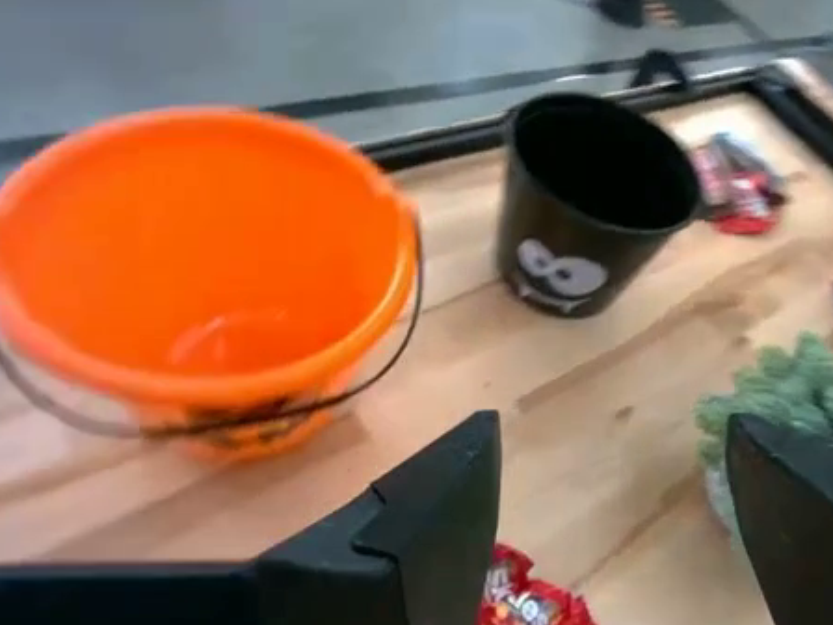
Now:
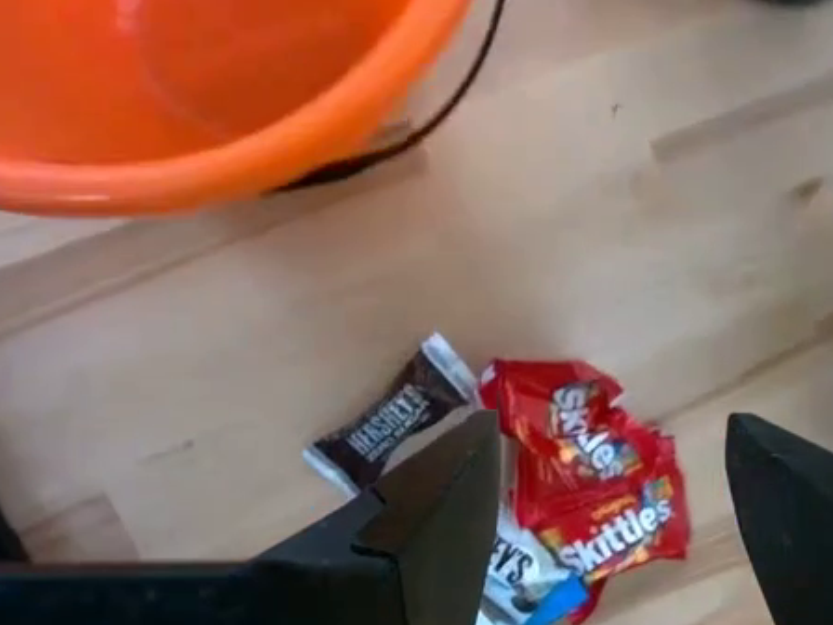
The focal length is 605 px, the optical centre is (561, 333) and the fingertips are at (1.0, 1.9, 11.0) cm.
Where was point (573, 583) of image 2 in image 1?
out of view
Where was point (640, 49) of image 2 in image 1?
[493, 351]
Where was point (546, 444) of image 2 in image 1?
[485, 608]
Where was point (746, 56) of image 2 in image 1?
[559, 346]
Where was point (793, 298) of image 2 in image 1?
[637, 483]
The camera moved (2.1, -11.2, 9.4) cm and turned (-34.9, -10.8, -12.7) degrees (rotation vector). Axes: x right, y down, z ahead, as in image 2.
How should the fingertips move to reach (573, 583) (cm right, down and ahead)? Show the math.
In image 1: out of view, so can't triangulate
Depth by eye ≈ 25.5 cm
Right of the camera = (x - centre x) * depth / focal length = (573 - 561) * 25.5 / 605 = 0.5 cm
Down from the camera = (y - centre y) * depth / focal length = (583 - 333) * 25.5 / 605 = 10.5 cm
From the fingertips = (right, down, depth) - fingertips = (0.5, 10.5, 25.5) - (1.0, 1.9, 11.0) = (-0.5, 8.6, 14.5) cm
Between the fingers? no
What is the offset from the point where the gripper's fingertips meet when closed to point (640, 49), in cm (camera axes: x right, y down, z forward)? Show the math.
In image 1: (493, 351)
Lens distortion: small
Without the rotation = (493, 351) rotated by (34.9, 10.8, 12.7) degrees = (653, -65)
Disparity in y = -65 - 49 = -114 px
Pixels from centre = -65 - 333 = -398 px
Depth = (focal length * move down - pixels from centre * move ahead) / disparity = (605 * (-11.2) - (-398) * 9.4) / (-114) = (-6776 - (-3741.2)) / (-114) = -3034.8 / (-114) = 26.6 cm
Right of the camera = (x - centre x) * depth / focal length = (640 - 561) * 26.6 / 605 = 3.5 cm
Down from the camera = (y - centre y) * depth / focal length = (49 - 333) * 26.6 / 605 = -12.5 cm
From the fingertips = (right, down, depth) - fingertips = (3.5, -12.5, 26.6) - (1.0, 1.9, 11.0) = (2.5, -14.4, 15.6) cm
Between the fingers? no
